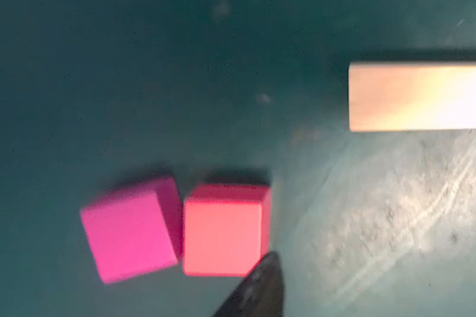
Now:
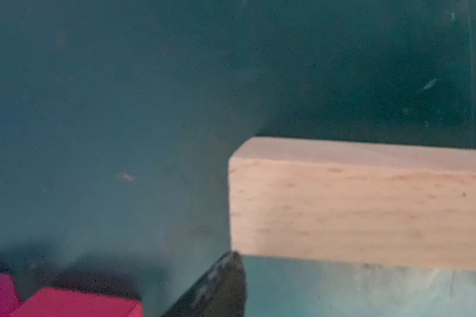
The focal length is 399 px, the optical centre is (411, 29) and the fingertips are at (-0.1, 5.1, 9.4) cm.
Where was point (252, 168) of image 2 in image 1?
[363, 73]
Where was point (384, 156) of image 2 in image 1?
[439, 64]
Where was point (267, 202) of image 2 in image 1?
[372, 95]
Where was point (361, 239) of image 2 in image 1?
[429, 114]
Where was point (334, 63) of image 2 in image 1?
[402, 13]
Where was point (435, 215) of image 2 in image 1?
[474, 92]
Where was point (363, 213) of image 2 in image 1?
[430, 96]
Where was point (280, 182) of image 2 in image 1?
[380, 81]
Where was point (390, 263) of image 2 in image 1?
[446, 128]
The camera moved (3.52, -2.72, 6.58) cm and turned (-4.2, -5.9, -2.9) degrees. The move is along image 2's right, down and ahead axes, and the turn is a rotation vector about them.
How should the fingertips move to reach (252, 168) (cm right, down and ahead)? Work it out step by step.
Match in image 1: (363, 73)
Lens distortion: small
Corrected for the turn = (363, 73) rotated by (4.2, 5.9, 2.9) degrees = (403, 42)
Shift in x = 403 - 252 = 151 px
Pixels from centre = 403 - 411 = -8 px
Depth = (focal length * move right - pixels from centre * move ahead) / shift = (399 * 3.52 - (-8) * 6.58) / 151 = (1404.48 - (-52.64)) / 151 = 1457.12 / 151 = 9.6 cm
Right of the camera ≈ -3.8 cm
Down from the camera ≈ 3.1 cm
From the fingertips = (right, down, depth) - fingertips = (-3.8, 3.1, 9.6) - (-0.1, 5.1, 9.4) = (-3.7, -2.0, 0.2) cm
If I closed now, would that point be between the fingertips? maybe
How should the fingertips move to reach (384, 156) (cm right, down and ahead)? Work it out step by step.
Match in image 1: (439, 64)
Lens distortion: small
Corrected for the turn = (439, 64) rotated by (4.2, 5.9, 2.9) degrees = (479, 37)
Shift in y = 37 - 156 = -119 px
Pixels from centre = 37 - 29 = 8 px
Depth = (focal length * move down - pixels from centre * move ahead) / shift = (399 * (-2.72) - 8 * 6.58) / (-119) = (-1085.28 - 52.64) / (-119) = -1137.92 / (-119) = 9.6 cm
Right of the camera ≈ -0.6 cm
Down from the camera ≈ 2.8 cm
From the fingertips = (right, down, depth) - fingertips = (-0.6, 2.8, 9.6) - (-0.1, 5.1, 9.4) = (-0.5, -2.3, 0.2) cm
If I closed now, would that point be between the fingertips? no
